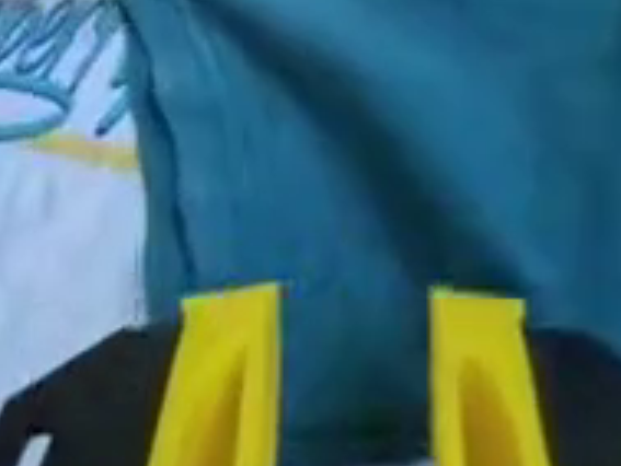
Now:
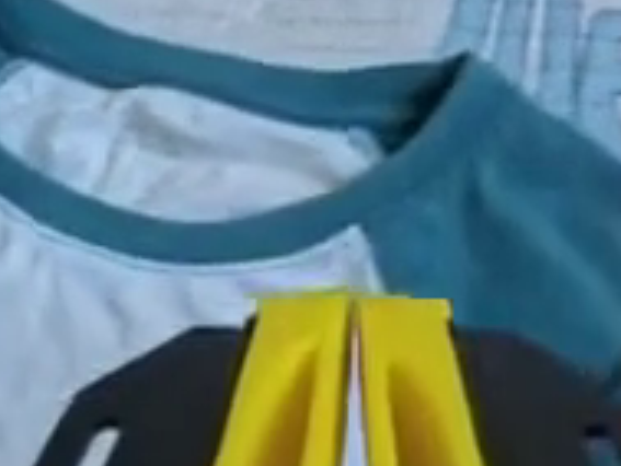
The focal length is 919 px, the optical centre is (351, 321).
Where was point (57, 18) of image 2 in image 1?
out of view
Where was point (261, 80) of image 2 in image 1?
out of view
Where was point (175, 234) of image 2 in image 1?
out of view
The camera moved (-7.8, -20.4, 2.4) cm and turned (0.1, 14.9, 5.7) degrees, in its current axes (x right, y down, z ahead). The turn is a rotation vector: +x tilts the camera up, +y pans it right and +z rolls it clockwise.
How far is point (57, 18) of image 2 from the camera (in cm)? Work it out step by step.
Match in image 1: out of view, so can't triangulate
Depth: about 31.0 cm
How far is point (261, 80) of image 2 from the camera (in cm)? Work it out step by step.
Match in image 1: out of view, so can't triangulate
Depth: about 28.7 cm
